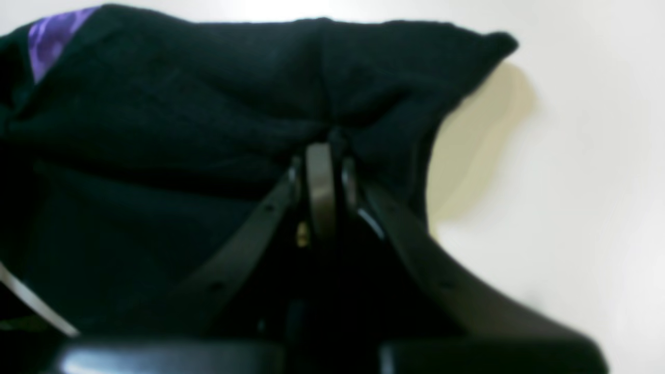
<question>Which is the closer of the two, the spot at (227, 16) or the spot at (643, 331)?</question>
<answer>the spot at (643, 331)</answer>
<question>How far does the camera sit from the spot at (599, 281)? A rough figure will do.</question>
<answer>approximately 4 in</answer>
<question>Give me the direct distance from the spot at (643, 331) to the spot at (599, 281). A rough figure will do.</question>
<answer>approximately 1 in</answer>
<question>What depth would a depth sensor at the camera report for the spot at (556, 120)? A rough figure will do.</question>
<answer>approximately 5 in</answer>
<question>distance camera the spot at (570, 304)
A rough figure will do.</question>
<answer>approximately 4 in</answer>
